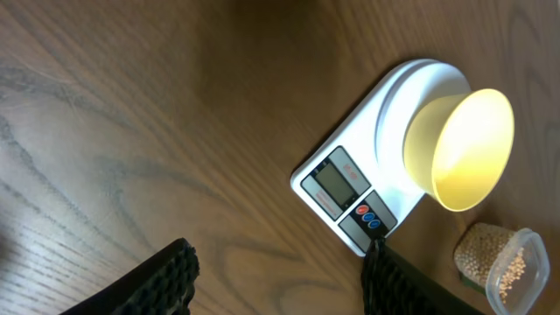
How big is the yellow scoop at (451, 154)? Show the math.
Actual size: about 11.1 cm
Edges: (423, 189), (501, 94)
Apparent size = sqrt((501 - 423)^2 + (189 - 94)^2) = 123 px
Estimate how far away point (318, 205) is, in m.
0.283
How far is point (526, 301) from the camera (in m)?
0.456
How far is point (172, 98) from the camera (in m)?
0.215
